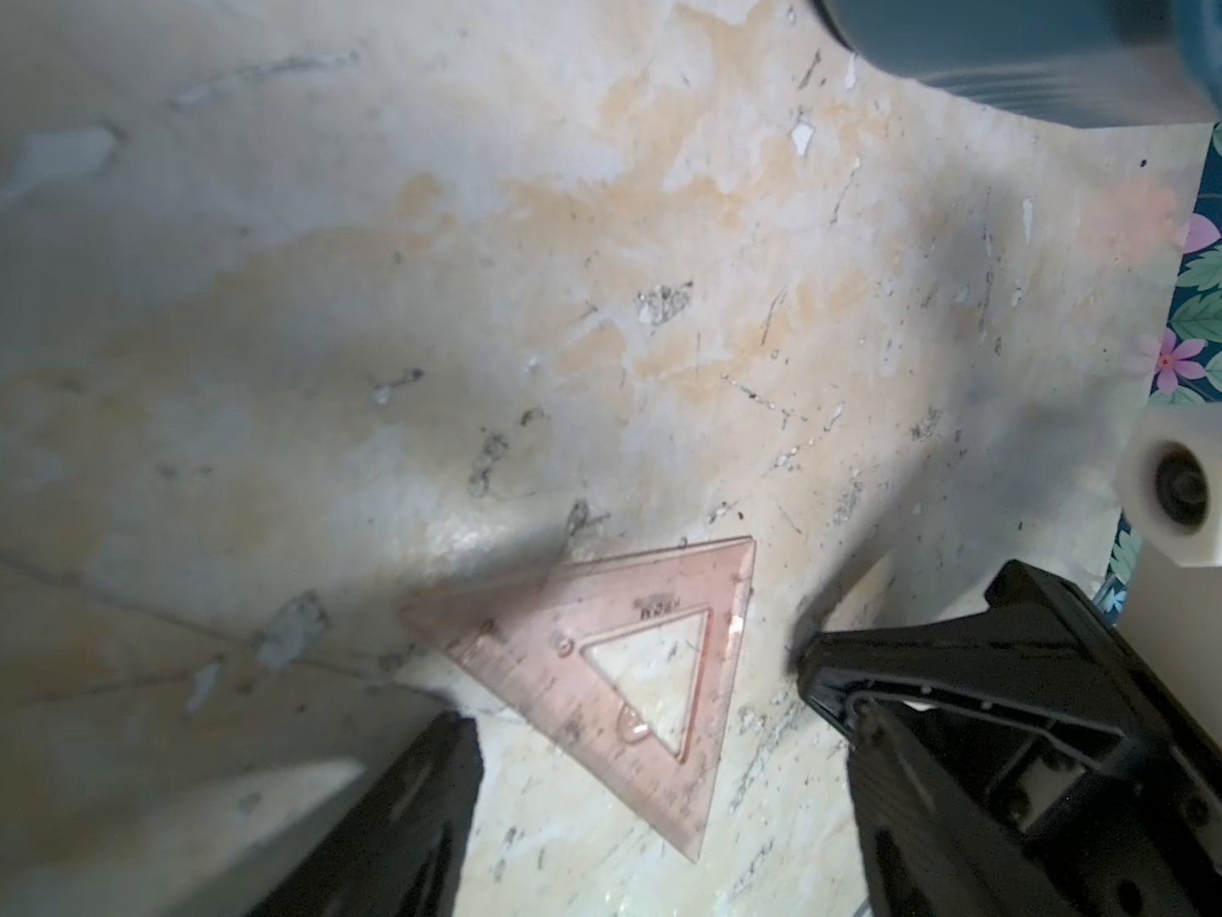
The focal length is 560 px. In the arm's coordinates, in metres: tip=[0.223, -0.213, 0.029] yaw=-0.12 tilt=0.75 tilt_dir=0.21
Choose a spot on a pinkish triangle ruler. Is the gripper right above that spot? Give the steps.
Pinkish triangle ruler: pixel (505, 653)
Spot straight below the gripper: (599, 666)
Offset right in the picture ≈ -0.019 m
Offset up in the picture ≈ 0.012 m
Picture right, in the arm's axes = (cos(yaw), sin(yaw)) = (cos(-0.12), sin(-0.12)) = (0.993, -0.120)
Picture up, in the arm's axes = (-sin(yaw), cos(yaw)) = (0.120, 0.993)
Move = offset right × picture right + offset up × picture up = -0.019 × (0.993, -0.120) + 0.012 × (0.120, 0.993) = (-0.017, 0.014) m
Goal = tip + move = (0.223, -0.213) + (-0.017, 0.014) = (0.206, -0.199) m
Distance to move = √((-0.017)² + 0.014²) = 0.022 m
Lined up (within 0.02 m)? 0.022 ≥ 0.02, so no
